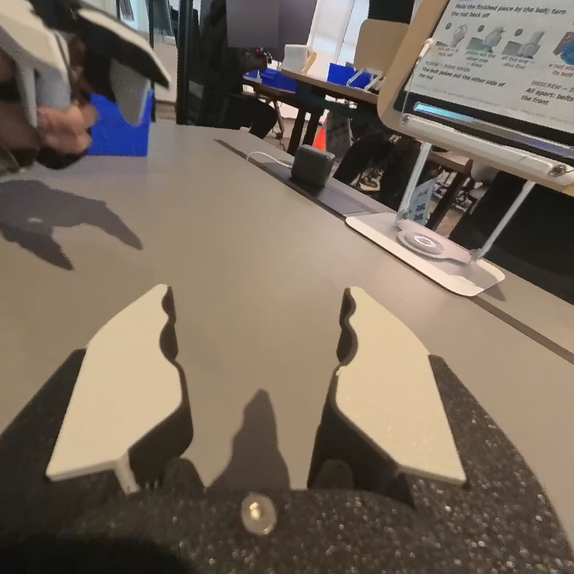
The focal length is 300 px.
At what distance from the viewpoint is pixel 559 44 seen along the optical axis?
351mm

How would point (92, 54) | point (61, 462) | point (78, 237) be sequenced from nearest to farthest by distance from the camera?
point (61, 462), point (92, 54), point (78, 237)

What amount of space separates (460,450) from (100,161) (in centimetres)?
57.6

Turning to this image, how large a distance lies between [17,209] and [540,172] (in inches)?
22.38

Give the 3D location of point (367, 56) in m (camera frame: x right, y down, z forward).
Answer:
(0.458, -1.348, 1.935)

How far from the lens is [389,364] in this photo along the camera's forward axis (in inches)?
3.39

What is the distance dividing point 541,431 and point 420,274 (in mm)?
227

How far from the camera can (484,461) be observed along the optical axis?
0.063 m

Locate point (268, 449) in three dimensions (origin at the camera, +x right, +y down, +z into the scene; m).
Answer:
(-0.012, 0.103, 0.178)

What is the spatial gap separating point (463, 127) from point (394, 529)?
0.479m

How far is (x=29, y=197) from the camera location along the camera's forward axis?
0.332 m

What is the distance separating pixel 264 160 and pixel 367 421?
718 millimetres

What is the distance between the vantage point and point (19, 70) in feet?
0.564

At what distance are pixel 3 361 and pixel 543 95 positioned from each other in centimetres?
54.9

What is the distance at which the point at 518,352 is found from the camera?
342mm

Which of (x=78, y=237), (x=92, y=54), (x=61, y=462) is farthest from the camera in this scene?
(x=78, y=237)

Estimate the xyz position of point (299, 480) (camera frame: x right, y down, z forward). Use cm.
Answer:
(0.6, 11.5, 16.9)

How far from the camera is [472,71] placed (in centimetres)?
40.2

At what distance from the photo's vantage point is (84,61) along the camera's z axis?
9.25 inches

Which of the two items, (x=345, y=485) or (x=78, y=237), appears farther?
(x=78, y=237)

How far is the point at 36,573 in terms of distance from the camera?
0.118ft

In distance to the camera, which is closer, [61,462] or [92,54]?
[61,462]
